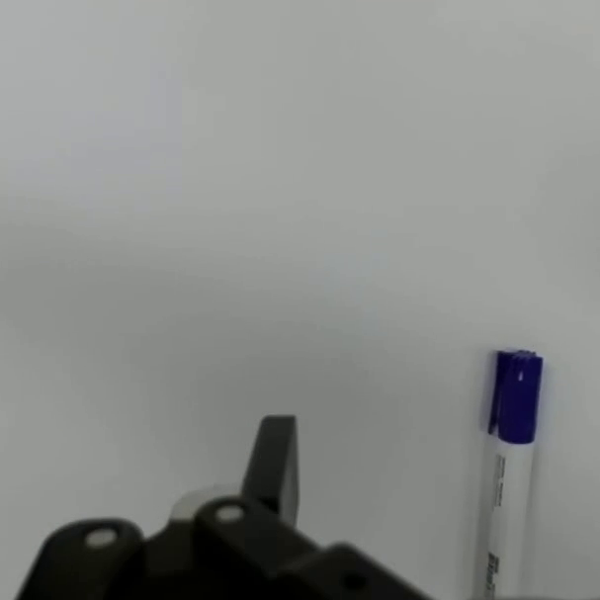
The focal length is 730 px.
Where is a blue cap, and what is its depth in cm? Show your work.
Position in the image: (516, 391)
Endpoints: (510, 443), (520, 350)
Apparent size = sqrt((520 - 510)**2 + (443 - 350)**2) = 94 px
True size ~ 4.0 cm
Distance = focal length * true size / apparent size = 730 * 4.0 / 94 = 31.1 cm
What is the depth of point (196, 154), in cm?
29.5
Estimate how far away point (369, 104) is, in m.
0.284
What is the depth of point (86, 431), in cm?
33.3
